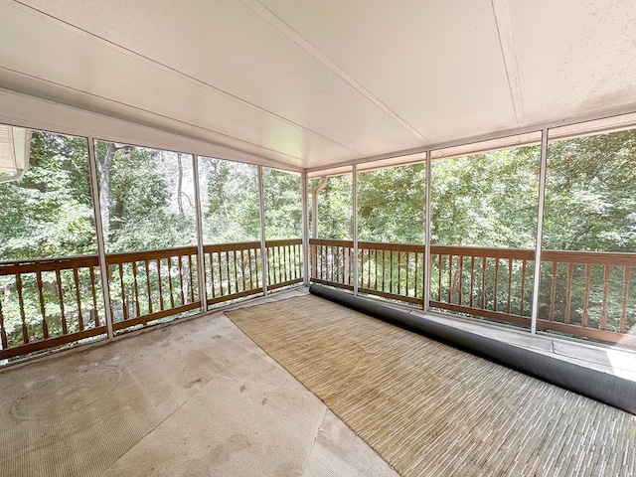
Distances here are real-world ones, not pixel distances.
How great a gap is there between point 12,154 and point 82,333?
84.2 inches

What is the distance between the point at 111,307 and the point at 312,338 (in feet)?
7.47

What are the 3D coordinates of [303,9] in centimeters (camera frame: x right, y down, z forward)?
(-6, -103, 108)

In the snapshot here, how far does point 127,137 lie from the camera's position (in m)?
2.66

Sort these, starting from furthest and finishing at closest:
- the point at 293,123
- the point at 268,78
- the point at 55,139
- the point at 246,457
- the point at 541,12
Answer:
the point at 55,139 > the point at 293,123 > the point at 268,78 > the point at 246,457 > the point at 541,12

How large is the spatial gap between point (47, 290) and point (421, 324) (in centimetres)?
580

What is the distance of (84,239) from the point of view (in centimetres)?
380

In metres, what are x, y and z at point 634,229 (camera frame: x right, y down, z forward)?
(4.87, -0.15, 3.72)

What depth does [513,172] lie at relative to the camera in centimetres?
498

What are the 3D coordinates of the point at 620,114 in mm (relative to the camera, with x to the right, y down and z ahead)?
(2625, -1073, 2098)

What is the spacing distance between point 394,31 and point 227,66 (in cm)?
101

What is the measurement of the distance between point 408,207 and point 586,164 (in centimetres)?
311

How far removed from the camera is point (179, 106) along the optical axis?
2219 millimetres

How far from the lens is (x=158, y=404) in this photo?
1708mm

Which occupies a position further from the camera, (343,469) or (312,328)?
(312,328)

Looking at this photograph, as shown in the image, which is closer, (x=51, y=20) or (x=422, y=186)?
(x=51, y=20)

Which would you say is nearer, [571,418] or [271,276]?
[571,418]

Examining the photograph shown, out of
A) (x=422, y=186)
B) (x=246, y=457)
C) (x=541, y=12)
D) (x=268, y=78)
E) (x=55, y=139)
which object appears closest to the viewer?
(x=541, y=12)

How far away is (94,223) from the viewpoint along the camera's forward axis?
2.54m

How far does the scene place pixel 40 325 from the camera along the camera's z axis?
4.15 meters

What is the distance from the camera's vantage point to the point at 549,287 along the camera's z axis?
4652 mm

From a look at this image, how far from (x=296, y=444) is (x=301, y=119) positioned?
255cm

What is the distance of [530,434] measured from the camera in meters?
1.40
